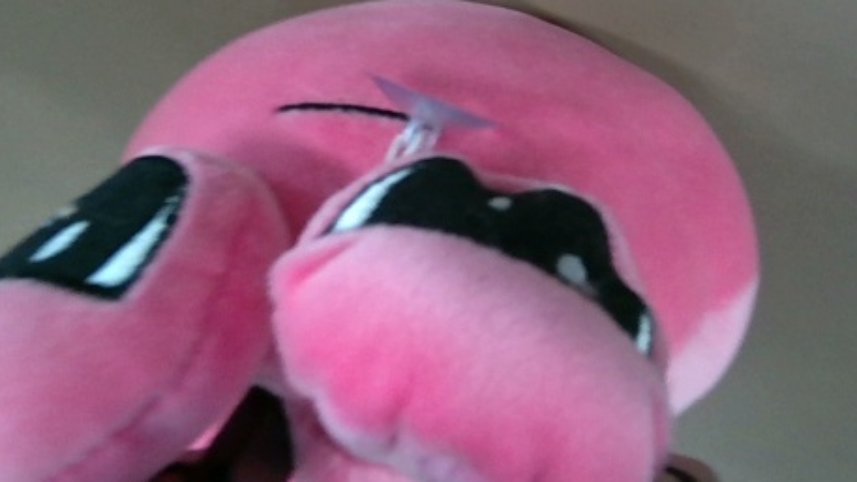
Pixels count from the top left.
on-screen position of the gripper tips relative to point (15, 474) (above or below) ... above
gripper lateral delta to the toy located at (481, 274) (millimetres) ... right: 9
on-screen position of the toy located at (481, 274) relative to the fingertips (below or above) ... above
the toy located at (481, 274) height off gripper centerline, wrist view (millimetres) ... up: 44
